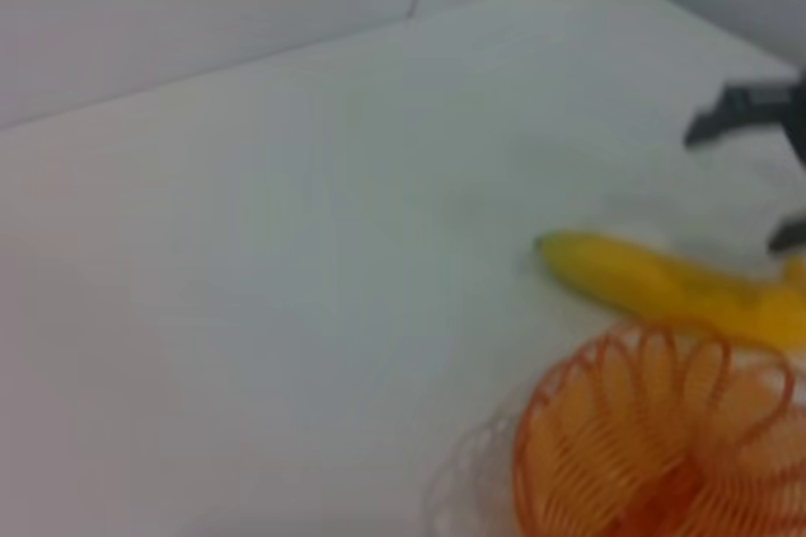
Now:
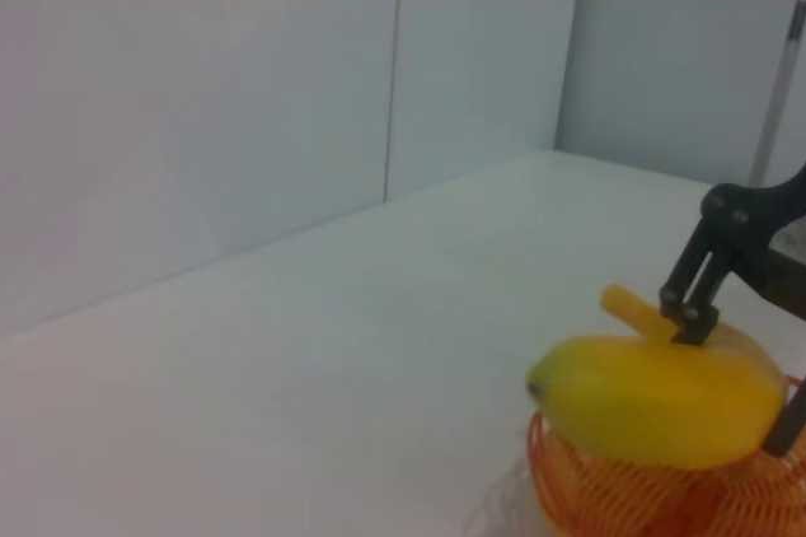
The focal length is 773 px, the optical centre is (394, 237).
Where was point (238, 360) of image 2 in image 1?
[219, 227]
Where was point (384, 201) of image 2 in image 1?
[410, 20]
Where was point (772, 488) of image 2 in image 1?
[754, 488]
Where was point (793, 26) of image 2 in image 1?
out of view
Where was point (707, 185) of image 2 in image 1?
[770, 48]
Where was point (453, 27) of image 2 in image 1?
out of view
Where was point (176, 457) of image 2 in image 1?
[137, 351]
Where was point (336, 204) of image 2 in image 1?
[354, 21]
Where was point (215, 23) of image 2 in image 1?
out of view
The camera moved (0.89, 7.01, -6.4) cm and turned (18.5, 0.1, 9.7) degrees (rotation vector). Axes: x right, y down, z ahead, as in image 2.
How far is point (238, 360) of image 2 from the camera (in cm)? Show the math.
Match in image 1: (219, 227)
Lens distortion: small
Corrected for the turn = (219, 227) rotated by (-18.5, -0.1, -9.7) degrees = (231, 516)
Disparity in y = 516 - 360 = 156 px
Pixels from centre = 516 - 237 = 279 px
Depth = (focal length × move down - pixels from centre × move ahead) / disparity = (773 × 7.01 - 279 × (-6.4)) / 156 = (5418.73 - (-1785.6)) / 156 = 7204.33 / 156 = 46.2 cm
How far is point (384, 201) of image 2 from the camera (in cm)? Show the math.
Match in image 1: (410, 20)
Lens distortion: small
Corrected for the turn = (410, 20) rotated by (-18.5, -0.1, -9.7) degrees = (393, 274)
Disparity in y = 274 - 201 = 73 px
Pixels from centre = 274 - 237 = 37 px
Depth = (focal length × move down - pixels from centre × move ahead) / disparity = (773 × 7.01 - 37 × (-6.4)) / 73 = (5418.73 - (-236.8)) / 73 = 5655.53 / 73 = 77.5 cm
